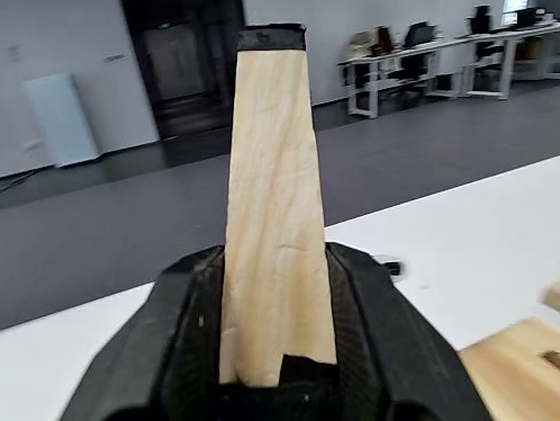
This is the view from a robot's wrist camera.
i need the depth for the spot at (x=378, y=288)
Estimated at 7 cm.

What distance separates the spot at (x=188, y=373) from the spot at (x=551, y=302)?
~39 cm

Depth of the spot at (x=551, y=302) from the viewer?
I'd say 31 cm.

Between the spot at (x=200, y=293) and the spot at (x=252, y=62), how far is it?
That's roughly 9 cm.

How far from the spot at (x=117, y=345) is the spot at (x=268, y=42)?
Roughly 11 cm.

Tell me how far into the scene the spot at (x=252, y=62) sits, measured from the camera.
About 13 cm from the camera.

Can you tell me whether the spot at (x=117, y=345) or the spot at (x=268, y=42) is closer to the camera?
The spot at (x=117, y=345) is closer to the camera.

